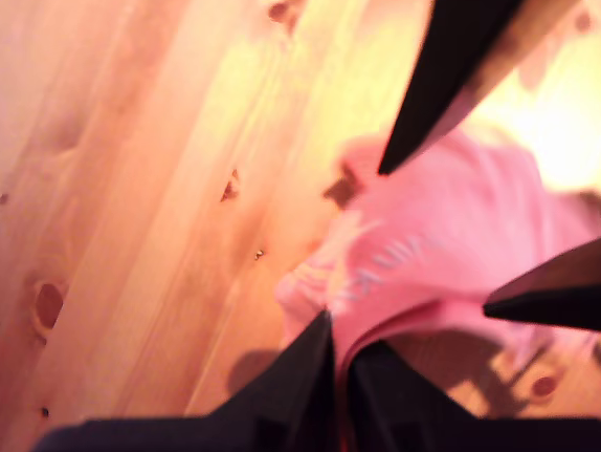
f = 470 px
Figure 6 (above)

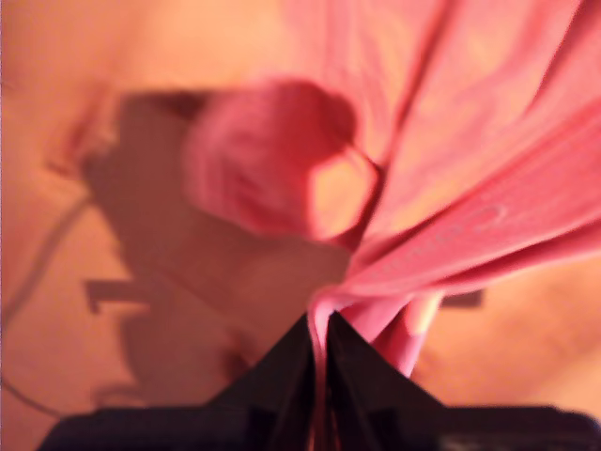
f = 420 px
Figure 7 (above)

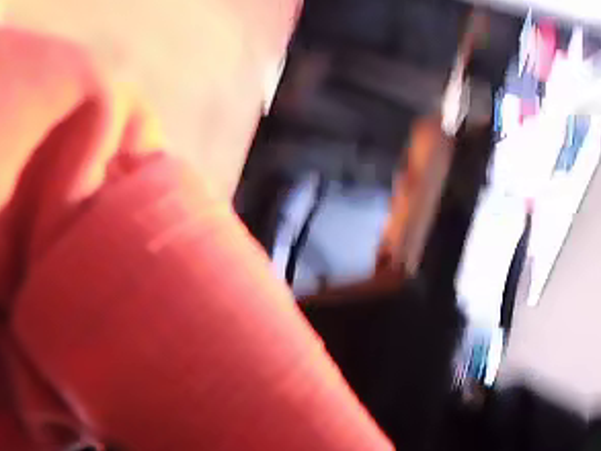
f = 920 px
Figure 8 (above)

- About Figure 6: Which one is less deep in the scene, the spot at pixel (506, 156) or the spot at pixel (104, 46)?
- the spot at pixel (506, 156)
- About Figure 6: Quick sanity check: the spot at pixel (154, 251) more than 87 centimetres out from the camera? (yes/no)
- no
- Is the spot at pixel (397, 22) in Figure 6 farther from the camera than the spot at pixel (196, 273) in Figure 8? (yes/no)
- yes
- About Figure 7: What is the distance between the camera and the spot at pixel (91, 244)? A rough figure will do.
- 21 centimetres
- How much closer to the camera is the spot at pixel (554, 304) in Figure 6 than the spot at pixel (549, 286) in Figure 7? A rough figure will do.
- 10 centimetres
